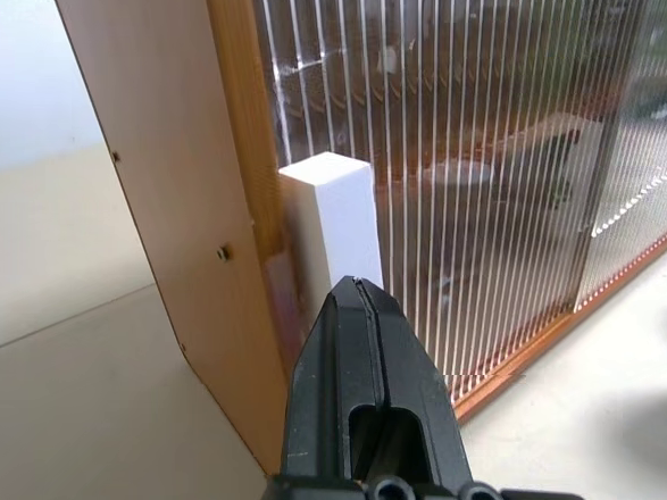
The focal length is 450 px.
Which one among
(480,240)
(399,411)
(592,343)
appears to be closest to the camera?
(399,411)

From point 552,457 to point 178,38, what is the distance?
19.5 cm

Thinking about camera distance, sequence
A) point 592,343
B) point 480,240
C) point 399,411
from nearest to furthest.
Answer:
point 399,411 → point 480,240 → point 592,343

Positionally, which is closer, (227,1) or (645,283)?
(227,1)

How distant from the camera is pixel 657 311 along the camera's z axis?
240 millimetres

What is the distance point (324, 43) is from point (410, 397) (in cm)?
7.6

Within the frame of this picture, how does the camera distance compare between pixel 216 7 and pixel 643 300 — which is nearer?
pixel 216 7

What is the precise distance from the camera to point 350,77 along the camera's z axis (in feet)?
0.349

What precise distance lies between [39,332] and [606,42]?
0.319 metres

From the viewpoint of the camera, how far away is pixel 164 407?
0.696ft

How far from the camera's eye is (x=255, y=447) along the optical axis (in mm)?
174

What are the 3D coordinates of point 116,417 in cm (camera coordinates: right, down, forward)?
(-10.4, 8.1, 21.0)

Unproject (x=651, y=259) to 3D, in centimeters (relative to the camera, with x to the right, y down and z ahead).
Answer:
(19.1, 0.6, 26.9)

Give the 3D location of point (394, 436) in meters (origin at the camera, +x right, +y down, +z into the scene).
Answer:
(0.009, 0.029, 0.068)

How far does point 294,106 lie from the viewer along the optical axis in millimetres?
102

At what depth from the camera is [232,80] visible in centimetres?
8.5

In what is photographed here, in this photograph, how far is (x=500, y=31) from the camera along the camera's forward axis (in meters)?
0.130

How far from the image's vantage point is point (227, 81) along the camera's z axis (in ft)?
0.279

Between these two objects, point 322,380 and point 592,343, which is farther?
point 592,343

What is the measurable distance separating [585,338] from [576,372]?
2.5cm

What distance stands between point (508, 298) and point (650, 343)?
9.8 cm

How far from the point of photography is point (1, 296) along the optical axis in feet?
0.967
